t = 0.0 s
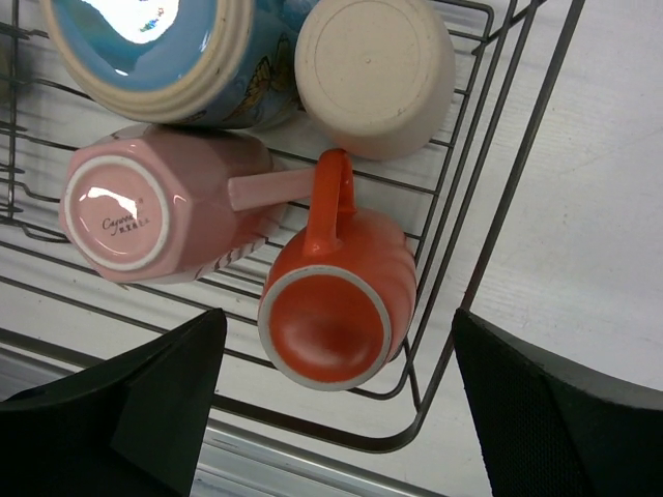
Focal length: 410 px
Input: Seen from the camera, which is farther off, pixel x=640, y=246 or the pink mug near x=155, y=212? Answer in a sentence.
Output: From the camera's viewpoint, the farther of pixel x=640, y=246 and the pink mug near x=155, y=212 is pixel x=640, y=246.
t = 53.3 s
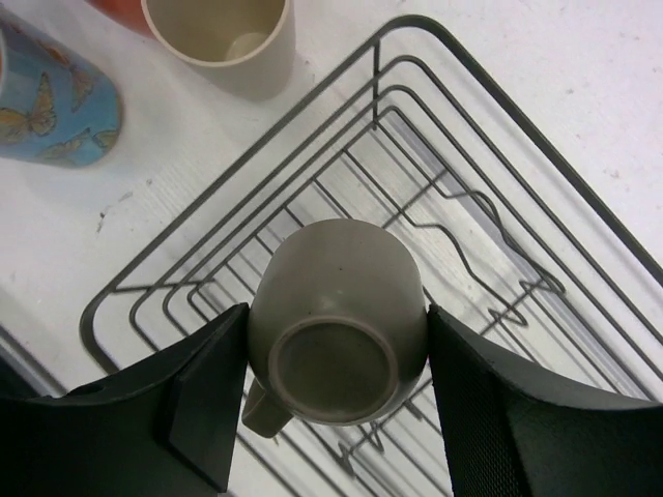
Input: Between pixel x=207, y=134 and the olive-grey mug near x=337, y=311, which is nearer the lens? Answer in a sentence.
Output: Of the olive-grey mug near x=337, y=311 and pixel x=207, y=134, the camera is closer to the olive-grey mug near x=337, y=311.
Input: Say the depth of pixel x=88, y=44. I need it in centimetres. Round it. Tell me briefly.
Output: The camera depth at pixel x=88, y=44 is 31 centimeters.
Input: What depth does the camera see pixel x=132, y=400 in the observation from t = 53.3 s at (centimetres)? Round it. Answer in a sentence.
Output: The range from the camera to pixel x=132, y=400 in the observation from t = 53.3 s is 7 centimeters.
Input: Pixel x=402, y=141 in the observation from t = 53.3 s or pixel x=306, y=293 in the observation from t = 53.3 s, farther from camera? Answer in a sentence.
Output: Comparing how far pixel x=402, y=141 in the observation from t = 53.3 s and pixel x=306, y=293 in the observation from t = 53.3 s are from the camera, the farther is pixel x=402, y=141 in the observation from t = 53.3 s.
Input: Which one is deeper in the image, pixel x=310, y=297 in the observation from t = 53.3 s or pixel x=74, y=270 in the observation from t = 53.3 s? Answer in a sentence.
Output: Out of pixel x=74, y=270 in the observation from t = 53.3 s and pixel x=310, y=297 in the observation from t = 53.3 s, the one further from the camera is pixel x=74, y=270 in the observation from t = 53.3 s.
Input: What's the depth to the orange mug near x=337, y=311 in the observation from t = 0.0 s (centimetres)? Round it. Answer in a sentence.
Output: The depth of the orange mug near x=337, y=311 in the observation from t = 0.0 s is 17 centimeters.
